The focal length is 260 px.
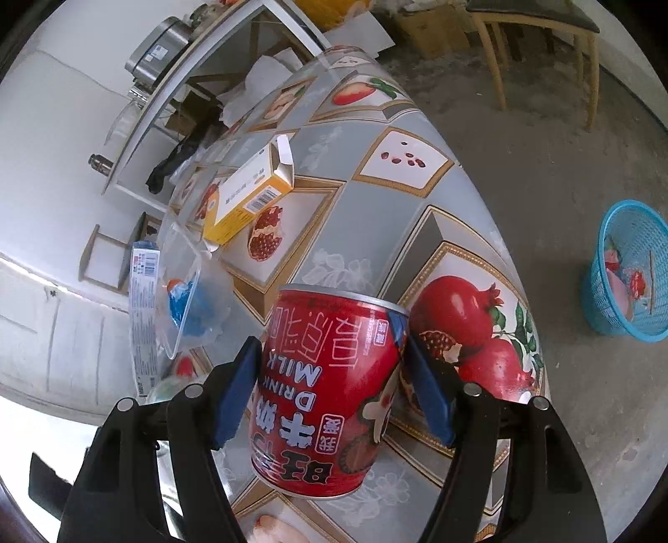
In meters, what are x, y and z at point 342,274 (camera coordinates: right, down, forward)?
(0.008, -0.001, 0.170)

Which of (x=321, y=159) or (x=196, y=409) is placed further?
(x=321, y=159)

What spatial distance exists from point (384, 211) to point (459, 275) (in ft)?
0.219

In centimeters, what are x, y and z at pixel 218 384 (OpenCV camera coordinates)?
(-4.0, 3.9, 7.9)

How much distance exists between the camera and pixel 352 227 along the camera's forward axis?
0.583 feet

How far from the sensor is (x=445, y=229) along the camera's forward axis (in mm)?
140

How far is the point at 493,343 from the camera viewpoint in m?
0.107

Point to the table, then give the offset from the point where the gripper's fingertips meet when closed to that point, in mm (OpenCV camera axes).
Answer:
(375, 196), offset (31, -93, 45)

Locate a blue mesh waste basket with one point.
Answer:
[630, 267]

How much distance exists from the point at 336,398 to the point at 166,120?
1990 millimetres

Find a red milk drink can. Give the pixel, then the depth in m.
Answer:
[329, 388], 0.082 m

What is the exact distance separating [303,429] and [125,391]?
76.32 inches

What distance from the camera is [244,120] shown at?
19.03 inches

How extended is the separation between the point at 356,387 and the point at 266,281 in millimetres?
153

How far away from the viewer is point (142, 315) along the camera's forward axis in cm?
24.1

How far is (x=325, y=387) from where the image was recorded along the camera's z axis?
8.3 cm

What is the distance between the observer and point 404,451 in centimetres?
10.5

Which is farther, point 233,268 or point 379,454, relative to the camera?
point 233,268

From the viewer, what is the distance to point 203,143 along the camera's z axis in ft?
3.289

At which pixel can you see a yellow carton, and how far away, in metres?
(246, 196), 0.237 metres

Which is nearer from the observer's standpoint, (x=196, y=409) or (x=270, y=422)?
(x=196, y=409)
